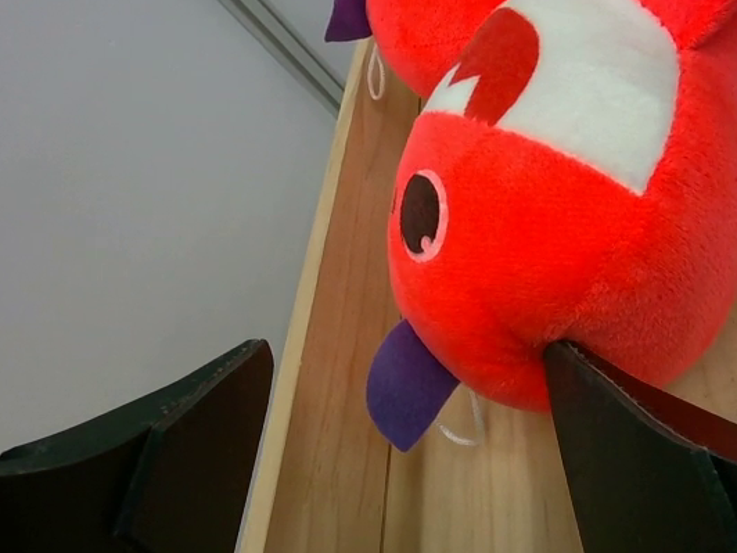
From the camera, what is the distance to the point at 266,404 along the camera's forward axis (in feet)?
0.481

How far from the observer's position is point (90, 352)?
1.205 feet

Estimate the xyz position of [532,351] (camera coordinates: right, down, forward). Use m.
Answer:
(0.042, 0.019, 0.135)

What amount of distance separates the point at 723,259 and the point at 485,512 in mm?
111

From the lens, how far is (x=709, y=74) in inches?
4.84

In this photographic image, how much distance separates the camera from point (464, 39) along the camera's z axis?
8.83 inches

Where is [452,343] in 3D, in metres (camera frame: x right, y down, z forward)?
(0.022, 0.017, 0.139)

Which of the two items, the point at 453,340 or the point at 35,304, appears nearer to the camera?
the point at 453,340

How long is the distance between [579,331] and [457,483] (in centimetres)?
9.2

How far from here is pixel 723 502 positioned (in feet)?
0.201

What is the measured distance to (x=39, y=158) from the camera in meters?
0.386

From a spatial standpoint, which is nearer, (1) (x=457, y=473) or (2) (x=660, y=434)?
(2) (x=660, y=434)

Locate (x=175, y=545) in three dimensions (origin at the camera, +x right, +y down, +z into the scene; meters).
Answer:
(-0.032, 0.045, 0.092)

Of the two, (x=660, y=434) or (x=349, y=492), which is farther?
(x=349, y=492)

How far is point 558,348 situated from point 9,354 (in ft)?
1.077

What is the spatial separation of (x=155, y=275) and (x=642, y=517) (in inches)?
15.75

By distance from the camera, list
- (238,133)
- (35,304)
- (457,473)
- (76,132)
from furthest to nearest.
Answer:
(238,133), (76,132), (35,304), (457,473)

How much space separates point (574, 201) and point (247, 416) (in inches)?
3.57

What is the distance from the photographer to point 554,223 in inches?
4.76

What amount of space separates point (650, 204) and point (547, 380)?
53 millimetres

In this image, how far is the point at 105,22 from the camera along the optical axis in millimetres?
471

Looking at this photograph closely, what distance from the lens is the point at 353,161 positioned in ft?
0.931

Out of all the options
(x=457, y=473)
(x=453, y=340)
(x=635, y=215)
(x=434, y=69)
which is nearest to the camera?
(x=635, y=215)
